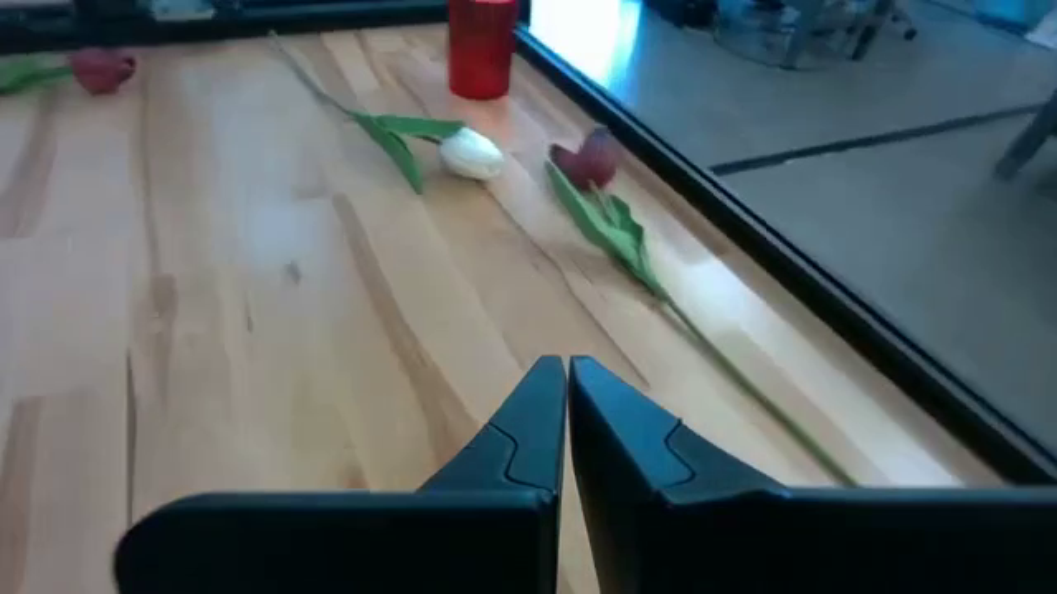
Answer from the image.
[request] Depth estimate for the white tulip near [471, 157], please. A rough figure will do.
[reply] 38 centimeters
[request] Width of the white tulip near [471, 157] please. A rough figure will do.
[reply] 5 centimeters
